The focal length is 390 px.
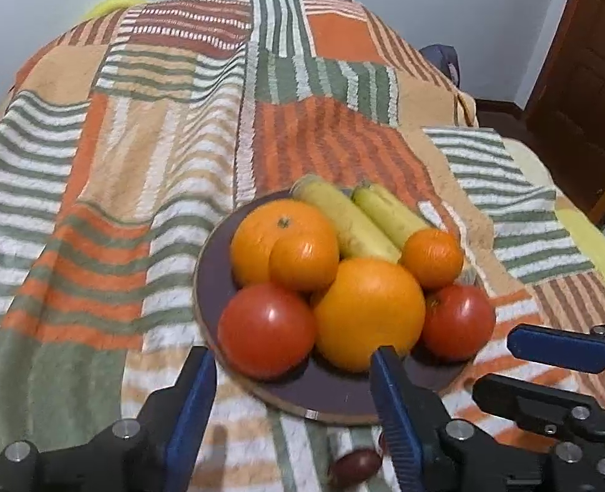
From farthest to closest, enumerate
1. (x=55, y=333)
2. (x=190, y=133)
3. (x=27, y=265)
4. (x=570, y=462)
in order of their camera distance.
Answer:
(x=190, y=133)
(x=27, y=265)
(x=55, y=333)
(x=570, y=462)

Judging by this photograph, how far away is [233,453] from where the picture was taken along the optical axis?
174 mm

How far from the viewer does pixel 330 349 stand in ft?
0.647

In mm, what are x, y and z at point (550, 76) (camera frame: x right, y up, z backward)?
(1410, 972, -1687)

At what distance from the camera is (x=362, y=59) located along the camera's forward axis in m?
0.526

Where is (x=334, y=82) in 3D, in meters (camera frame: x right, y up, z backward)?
(0.041, 0.208, -0.456)

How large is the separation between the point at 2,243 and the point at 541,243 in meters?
0.483

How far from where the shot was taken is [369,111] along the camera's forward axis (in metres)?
0.462

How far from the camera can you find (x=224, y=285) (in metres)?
0.236

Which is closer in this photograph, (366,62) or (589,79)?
(366,62)

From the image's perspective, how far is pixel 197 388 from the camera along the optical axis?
0.094m

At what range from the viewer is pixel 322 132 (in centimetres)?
39.8

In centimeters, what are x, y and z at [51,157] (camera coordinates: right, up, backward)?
(-24.3, 8.9, -30.8)

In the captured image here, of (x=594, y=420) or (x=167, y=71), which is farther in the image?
(x=167, y=71)

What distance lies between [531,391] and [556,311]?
19.4 cm

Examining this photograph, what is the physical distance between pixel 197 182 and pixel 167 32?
0.308 meters

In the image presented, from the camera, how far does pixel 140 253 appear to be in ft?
0.857

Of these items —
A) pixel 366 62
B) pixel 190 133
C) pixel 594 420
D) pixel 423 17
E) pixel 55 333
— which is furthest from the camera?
pixel 423 17

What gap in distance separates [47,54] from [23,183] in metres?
0.235

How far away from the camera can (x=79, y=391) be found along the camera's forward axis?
17.8 centimetres

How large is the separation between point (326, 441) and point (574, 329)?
0.749ft

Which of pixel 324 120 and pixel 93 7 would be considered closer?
pixel 324 120

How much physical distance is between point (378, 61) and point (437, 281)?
0.443m
